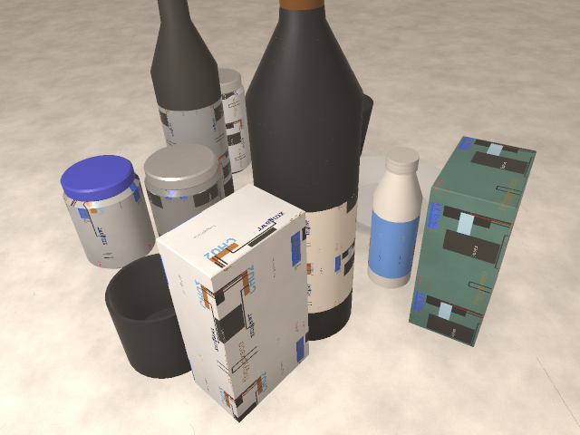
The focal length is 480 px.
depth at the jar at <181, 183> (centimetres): 49.2
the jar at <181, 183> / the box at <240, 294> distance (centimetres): 20.5
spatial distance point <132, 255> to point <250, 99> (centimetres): 28.5
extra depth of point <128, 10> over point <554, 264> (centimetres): 98.9
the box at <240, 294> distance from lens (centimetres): 32.4
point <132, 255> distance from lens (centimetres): 54.4
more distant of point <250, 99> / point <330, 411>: point <330, 411>
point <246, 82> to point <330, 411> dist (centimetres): 75.5
